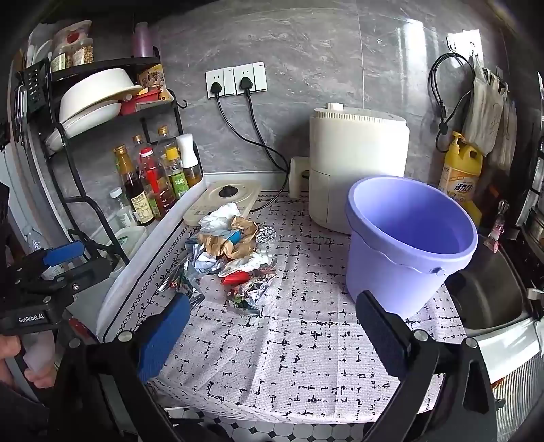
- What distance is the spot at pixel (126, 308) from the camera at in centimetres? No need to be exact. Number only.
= 32
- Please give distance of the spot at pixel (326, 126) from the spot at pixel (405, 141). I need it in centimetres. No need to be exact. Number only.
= 15
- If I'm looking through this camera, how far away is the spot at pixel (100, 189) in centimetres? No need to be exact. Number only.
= 45
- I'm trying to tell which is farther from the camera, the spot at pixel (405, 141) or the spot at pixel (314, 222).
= spot at pixel (314, 222)
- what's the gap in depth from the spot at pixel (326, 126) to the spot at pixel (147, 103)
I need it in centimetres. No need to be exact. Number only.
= 6
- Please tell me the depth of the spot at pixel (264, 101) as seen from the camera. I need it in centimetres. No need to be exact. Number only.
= 49
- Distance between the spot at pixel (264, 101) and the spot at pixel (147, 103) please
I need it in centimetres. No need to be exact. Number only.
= 32
